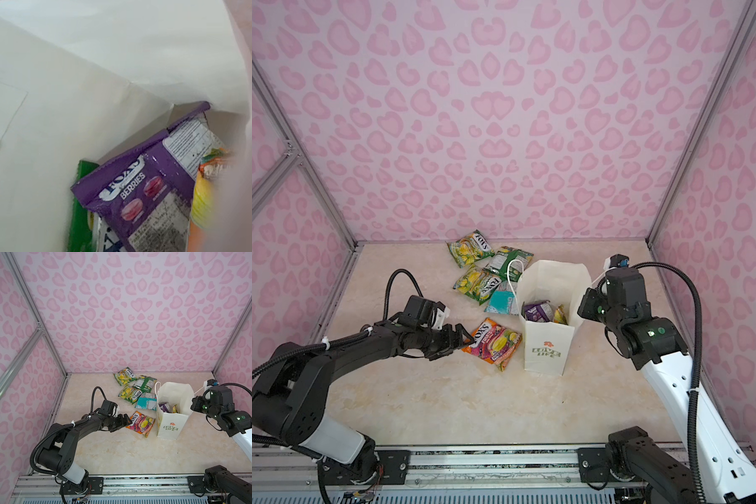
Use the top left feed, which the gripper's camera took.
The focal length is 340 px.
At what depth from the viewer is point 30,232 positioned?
0.254 meters

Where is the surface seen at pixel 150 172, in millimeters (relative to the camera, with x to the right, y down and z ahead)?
(23, 34, 287)

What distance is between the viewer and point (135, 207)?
0.934 feet

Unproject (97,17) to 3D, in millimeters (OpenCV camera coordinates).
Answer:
(-13, -50, 170)

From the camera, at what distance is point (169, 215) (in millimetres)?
287

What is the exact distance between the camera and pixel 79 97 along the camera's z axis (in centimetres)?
24.6

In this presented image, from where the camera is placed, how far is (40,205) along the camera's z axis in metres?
0.257

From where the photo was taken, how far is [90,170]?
28.4 centimetres

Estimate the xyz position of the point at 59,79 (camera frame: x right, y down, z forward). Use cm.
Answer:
(-3.9, -2.9, 23.1)

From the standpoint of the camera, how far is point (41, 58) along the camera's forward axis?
0.216 meters

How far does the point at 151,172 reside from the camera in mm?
287

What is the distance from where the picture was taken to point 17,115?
0.227 metres
